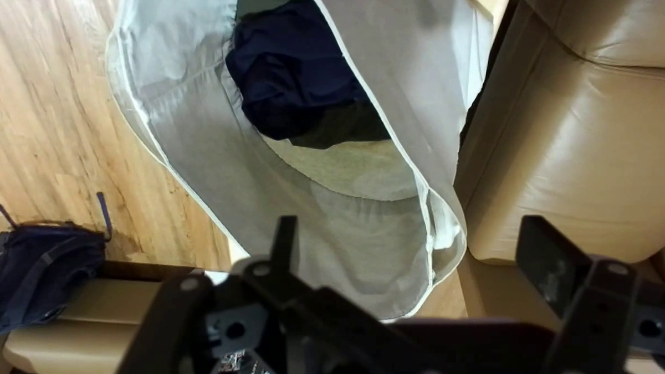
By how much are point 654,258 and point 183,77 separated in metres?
1.258

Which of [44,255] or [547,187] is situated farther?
[44,255]

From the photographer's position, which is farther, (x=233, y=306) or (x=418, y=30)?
(x=418, y=30)

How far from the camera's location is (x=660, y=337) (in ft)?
0.368

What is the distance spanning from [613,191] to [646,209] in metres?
0.119

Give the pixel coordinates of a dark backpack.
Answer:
[44,272]

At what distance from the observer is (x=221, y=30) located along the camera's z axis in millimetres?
502

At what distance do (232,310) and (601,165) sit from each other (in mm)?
899

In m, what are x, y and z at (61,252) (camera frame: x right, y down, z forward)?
(-1.069, 0.258, 1.607)

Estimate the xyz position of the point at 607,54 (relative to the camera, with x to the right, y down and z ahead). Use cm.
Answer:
(44.1, -21.4, 65.3)

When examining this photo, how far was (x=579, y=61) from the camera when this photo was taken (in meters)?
0.689

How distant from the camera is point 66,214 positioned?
4.984ft

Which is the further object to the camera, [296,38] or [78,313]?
[78,313]

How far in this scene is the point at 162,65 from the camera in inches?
15.79

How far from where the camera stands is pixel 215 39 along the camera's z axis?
495 mm

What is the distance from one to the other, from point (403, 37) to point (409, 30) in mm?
26

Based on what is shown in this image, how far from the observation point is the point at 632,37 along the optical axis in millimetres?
622

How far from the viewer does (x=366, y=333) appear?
83mm
